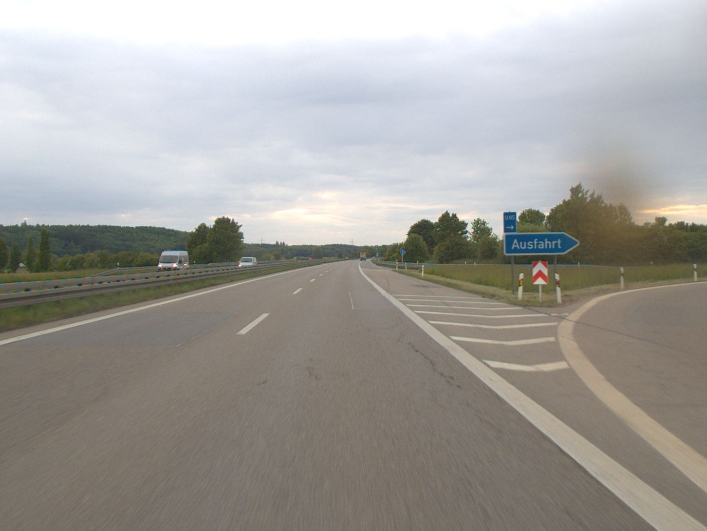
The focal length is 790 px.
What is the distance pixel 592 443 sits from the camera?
21.5 ft

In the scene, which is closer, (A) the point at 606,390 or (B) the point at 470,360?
(A) the point at 606,390

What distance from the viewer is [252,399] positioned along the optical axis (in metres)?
8.49

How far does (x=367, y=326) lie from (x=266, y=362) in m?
6.17

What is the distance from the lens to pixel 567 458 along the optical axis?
6.04 m

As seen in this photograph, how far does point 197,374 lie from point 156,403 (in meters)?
2.01

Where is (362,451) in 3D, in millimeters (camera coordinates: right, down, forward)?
(76, 1405, 6264)

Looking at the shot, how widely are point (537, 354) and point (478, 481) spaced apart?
7.39m

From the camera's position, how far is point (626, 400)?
8459mm

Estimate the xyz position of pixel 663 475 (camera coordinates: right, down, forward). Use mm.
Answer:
(2191, 1412, 5555)

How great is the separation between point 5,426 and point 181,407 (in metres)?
1.65

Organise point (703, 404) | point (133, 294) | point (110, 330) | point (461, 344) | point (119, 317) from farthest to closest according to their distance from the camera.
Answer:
1. point (133, 294)
2. point (119, 317)
3. point (110, 330)
4. point (461, 344)
5. point (703, 404)

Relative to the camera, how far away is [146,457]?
19.8 feet

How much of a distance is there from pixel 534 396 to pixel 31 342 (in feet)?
31.3

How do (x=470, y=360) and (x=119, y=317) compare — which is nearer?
(x=470, y=360)

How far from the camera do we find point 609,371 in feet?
35.2

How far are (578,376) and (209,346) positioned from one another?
20.3 feet

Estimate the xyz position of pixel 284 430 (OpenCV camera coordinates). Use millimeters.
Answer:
(-611, 1389, 6981)

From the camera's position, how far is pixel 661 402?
27.5 ft

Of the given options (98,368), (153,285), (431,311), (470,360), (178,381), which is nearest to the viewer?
(178,381)

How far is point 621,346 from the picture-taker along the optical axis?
13.7 m

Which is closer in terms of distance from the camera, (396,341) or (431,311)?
(396,341)

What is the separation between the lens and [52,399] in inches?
331
